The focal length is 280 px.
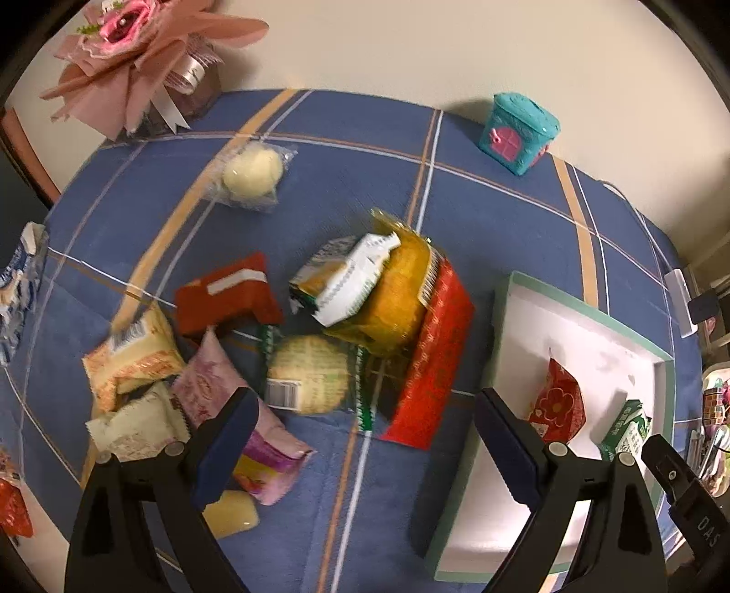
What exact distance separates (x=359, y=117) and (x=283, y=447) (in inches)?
14.34

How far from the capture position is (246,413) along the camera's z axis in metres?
0.094

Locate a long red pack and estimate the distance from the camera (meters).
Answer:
(434,356), 0.158 meters

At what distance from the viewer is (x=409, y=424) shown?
0.490 feet

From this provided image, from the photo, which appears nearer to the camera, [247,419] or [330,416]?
[247,419]

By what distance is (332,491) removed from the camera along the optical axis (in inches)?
6.26

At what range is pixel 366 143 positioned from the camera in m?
0.276

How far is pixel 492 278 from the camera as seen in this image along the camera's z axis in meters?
0.223

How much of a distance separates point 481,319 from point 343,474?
15.4cm

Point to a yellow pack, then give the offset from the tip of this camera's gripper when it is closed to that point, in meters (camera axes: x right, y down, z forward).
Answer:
(402, 297), offset (0.023, -0.044, 0.034)

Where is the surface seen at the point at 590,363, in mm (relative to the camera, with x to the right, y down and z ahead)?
(216, 48, 200)

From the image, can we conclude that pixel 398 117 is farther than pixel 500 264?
Yes

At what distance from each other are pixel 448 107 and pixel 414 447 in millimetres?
431

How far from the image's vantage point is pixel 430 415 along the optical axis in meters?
0.165

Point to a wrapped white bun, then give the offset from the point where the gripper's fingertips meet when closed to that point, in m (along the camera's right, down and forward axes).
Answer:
(251, 175), offset (-0.097, -0.153, 0.077)

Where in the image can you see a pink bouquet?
[137, 54]

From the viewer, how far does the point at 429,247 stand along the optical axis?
17.8 cm

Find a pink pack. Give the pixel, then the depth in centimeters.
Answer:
(215, 383), 14.0 centimeters

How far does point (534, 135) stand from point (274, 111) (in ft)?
1.094

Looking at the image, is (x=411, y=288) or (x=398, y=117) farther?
(x=398, y=117)

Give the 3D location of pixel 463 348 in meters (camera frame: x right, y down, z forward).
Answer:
(0.075, 0.027, 0.200)

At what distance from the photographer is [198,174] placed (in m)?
0.250

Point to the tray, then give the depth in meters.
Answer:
[593,337], 0.210 meters
